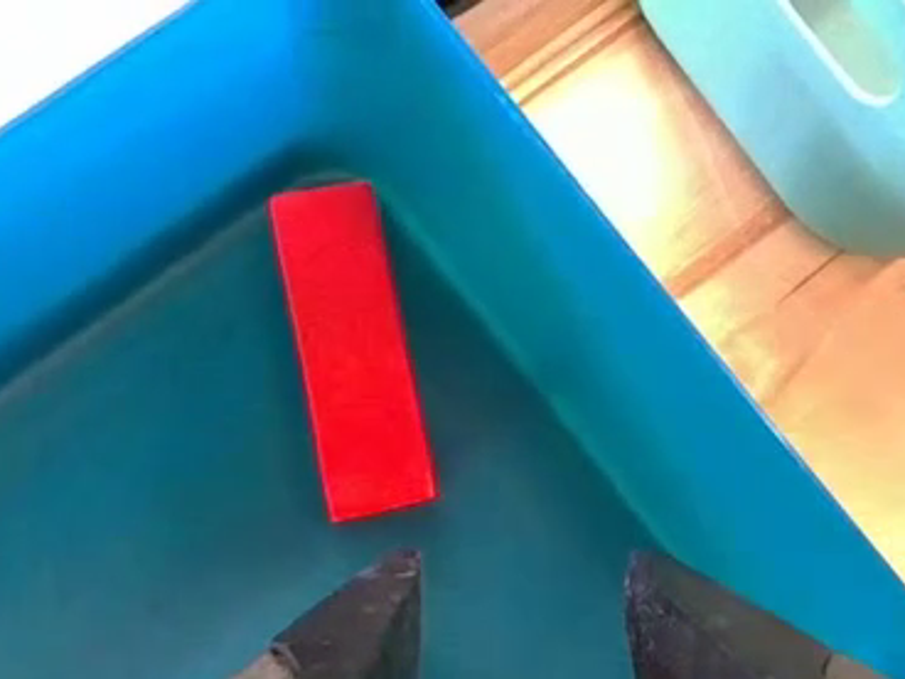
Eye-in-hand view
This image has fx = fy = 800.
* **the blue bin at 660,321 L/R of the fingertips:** right
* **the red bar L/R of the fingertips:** left
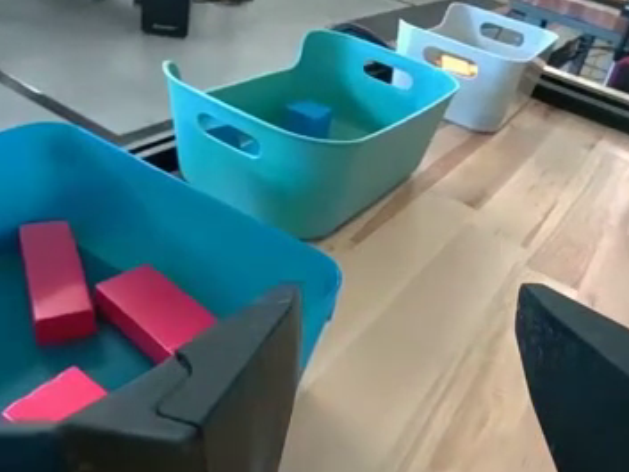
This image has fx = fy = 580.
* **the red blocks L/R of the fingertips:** left
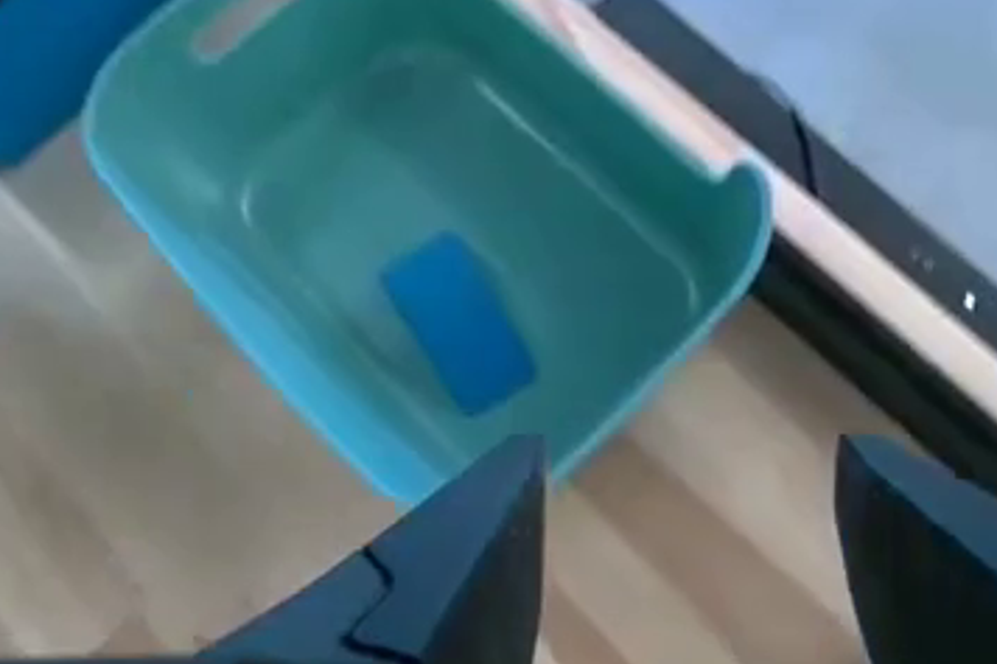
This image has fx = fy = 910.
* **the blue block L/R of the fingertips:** left
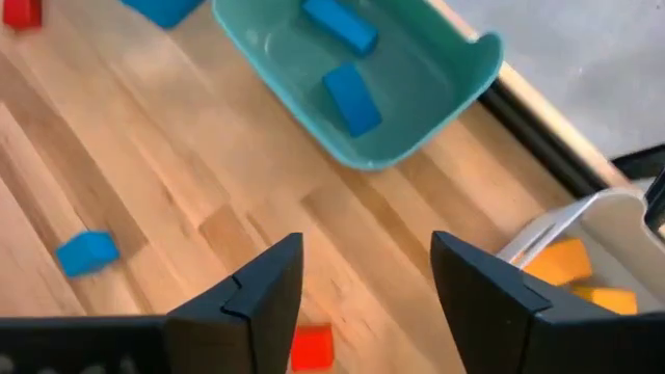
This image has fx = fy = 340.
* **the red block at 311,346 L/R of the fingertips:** left
